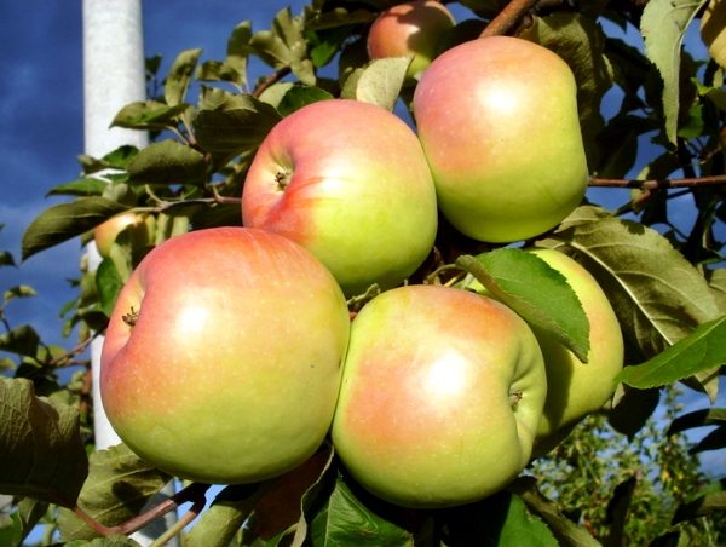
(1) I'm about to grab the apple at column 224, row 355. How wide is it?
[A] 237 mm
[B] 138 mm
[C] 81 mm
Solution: [C] 81 mm
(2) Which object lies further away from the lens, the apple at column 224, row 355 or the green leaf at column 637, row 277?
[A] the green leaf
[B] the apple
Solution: [A] the green leaf
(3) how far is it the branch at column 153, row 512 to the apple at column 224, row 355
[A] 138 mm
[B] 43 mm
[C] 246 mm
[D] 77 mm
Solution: [D] 77 mm
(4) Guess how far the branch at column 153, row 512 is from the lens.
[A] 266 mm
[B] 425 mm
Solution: [B] 425 mm
